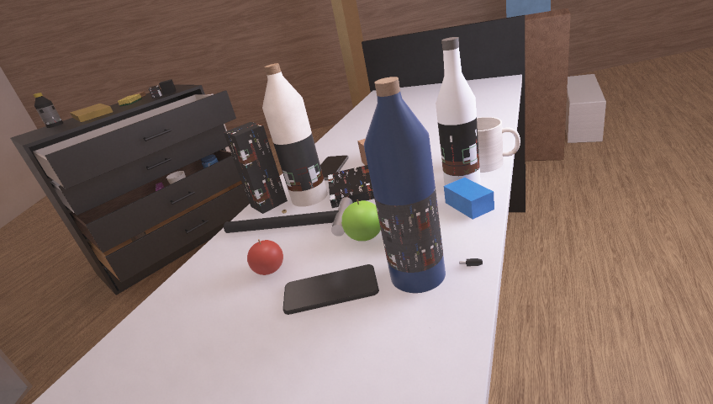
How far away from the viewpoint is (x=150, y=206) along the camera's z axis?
5.588ft

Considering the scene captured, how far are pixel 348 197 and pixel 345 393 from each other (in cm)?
47.3

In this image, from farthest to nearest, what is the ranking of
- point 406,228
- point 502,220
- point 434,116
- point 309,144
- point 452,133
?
point 434,116 > point 309,144 > point 452,133 > point 502,220 > point 406,228

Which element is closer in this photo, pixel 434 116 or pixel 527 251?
pixel 434 116

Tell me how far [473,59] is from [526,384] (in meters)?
1.139

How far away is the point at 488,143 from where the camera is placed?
0.877 m

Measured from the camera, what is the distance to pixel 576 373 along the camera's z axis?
43.61 inches

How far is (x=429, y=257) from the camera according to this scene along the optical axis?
589 millimetres

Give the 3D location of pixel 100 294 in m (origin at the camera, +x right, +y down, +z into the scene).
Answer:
(-1.211, 0.436, 1.924)

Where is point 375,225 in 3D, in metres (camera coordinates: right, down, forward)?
(0.034, 0.043, 0.733)

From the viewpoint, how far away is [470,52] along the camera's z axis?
1.556m

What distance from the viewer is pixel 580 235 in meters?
1.605

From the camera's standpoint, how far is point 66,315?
1.828m

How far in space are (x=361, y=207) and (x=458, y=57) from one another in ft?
1.078

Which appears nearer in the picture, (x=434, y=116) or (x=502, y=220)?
(x=502, y=220)

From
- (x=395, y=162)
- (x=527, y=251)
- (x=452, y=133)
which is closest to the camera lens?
(x=395, y=162)

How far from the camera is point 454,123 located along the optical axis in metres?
0.780

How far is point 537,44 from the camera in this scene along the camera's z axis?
1.931 m

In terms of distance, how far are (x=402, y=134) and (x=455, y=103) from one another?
304 mm

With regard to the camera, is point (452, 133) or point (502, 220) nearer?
point (502, 220)

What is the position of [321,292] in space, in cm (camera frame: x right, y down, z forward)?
(-5.6, 14.4, 64.9)

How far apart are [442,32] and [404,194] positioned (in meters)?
1.231

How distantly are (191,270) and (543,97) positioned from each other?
6.200 feet
